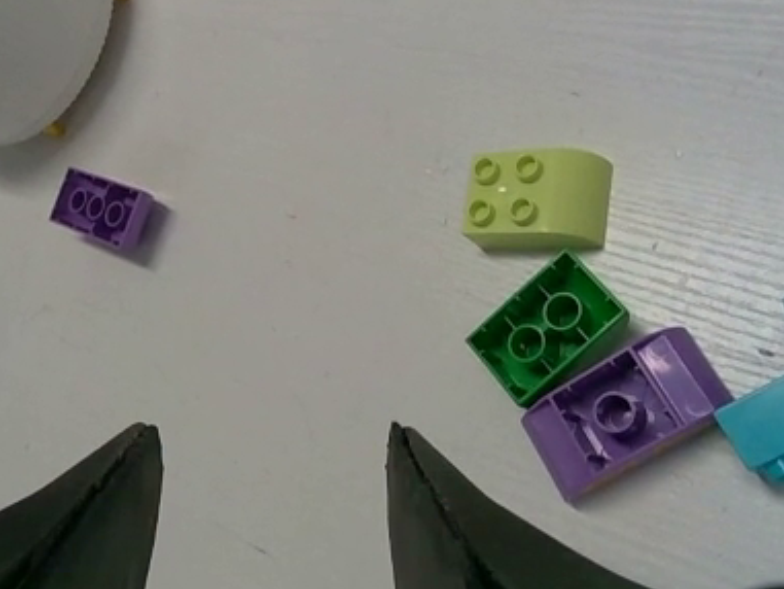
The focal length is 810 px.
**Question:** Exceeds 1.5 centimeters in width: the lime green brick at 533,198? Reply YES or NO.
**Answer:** YES

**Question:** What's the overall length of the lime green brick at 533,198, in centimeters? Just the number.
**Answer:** 4.9

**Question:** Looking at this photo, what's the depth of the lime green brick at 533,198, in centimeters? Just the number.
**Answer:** 28.7

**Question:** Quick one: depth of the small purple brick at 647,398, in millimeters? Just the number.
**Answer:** 258

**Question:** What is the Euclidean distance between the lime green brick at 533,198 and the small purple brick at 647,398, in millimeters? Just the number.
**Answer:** 80

